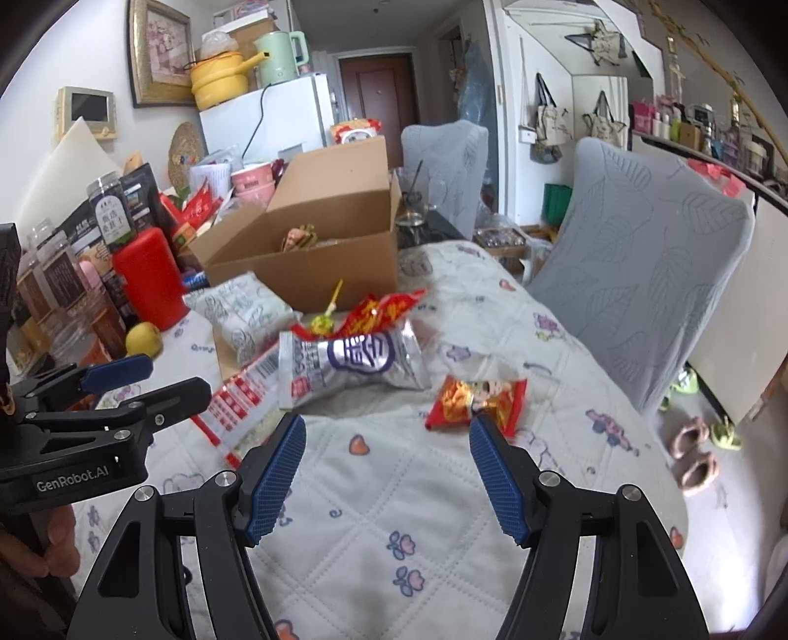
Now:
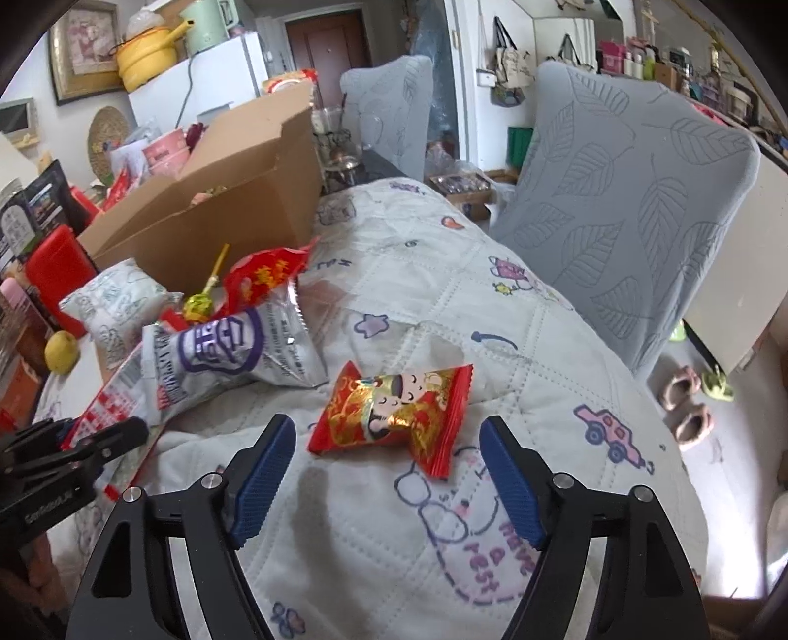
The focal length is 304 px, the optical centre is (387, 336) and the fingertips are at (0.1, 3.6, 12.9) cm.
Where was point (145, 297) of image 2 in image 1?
[275, 312]
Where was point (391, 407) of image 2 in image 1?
[484, 397]
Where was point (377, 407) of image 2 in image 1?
[476, 397]
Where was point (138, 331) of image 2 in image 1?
[268, 337]
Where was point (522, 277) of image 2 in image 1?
[555, 329]
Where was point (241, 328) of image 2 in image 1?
[380, 344]
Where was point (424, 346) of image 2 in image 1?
[494, 368]
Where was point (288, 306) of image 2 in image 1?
[405, 334]
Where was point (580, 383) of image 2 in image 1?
[590, 399]
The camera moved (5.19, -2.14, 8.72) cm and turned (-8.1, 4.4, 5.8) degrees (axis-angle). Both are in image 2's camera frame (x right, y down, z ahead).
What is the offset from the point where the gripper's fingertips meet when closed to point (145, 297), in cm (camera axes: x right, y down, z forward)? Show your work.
Same point in image 1: (275, 312)
Lens distortion: too large to triangulate
Depth ≈ 16.8 cm
Right of the camera ≈ -17.7 cm
Down from the camera ≈ -2.8 cm
From the fingertips = (right, down, depth) - fingertips = (-17.7, -2.8, 16.8) - (0.1, 3.6, 12.9) = (-17.8, -6.4, 3.9) cm
Would closing now pinch that exact spot? no
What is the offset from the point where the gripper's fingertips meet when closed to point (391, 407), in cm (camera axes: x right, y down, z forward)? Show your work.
Same point in image 1: (484, 397)
Lens distortion: too large to triangulate
Depth ≈ 12.1 cm
Right of the camera = (x - centre x) × depth / focal length = (391 - 387) × 12.1 / 304 = 0.2 cm
Down from the camera = (y - centre y) × depth / focal length = (407 - 336) × 12.1 / 304 = 2.8 cm
From the fingertips = (right, down, depth) - fingertips = (0.2, 2.8, 12.1) - (0.1, 3.6, 12.9) = (0.1, -0.8, -0.8) cm
Would closing now pinch that exact spot? yes
